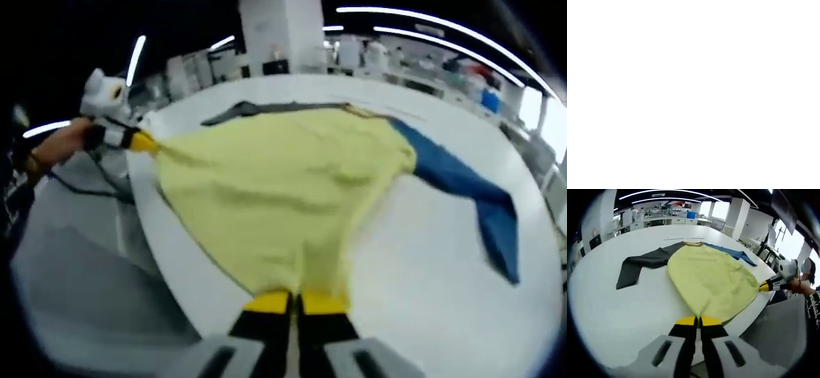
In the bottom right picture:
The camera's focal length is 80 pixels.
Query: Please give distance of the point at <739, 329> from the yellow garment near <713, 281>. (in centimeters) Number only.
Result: 15.6
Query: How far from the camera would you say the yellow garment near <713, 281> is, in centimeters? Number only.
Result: 24.5
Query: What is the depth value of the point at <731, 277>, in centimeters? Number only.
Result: 27.8
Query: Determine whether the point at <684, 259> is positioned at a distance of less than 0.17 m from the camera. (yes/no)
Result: no
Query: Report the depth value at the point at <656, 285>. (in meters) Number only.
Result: 0.218
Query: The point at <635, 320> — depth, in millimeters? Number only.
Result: 137
